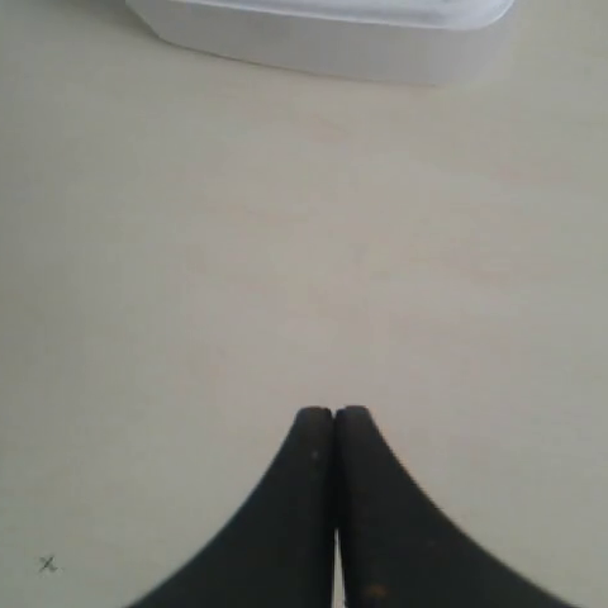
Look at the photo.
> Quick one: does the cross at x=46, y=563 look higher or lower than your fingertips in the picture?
lower
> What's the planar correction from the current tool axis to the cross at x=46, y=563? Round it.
5 in left, then 6 in down
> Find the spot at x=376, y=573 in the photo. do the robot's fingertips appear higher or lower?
higher
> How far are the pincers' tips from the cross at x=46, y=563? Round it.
roughly 10 in
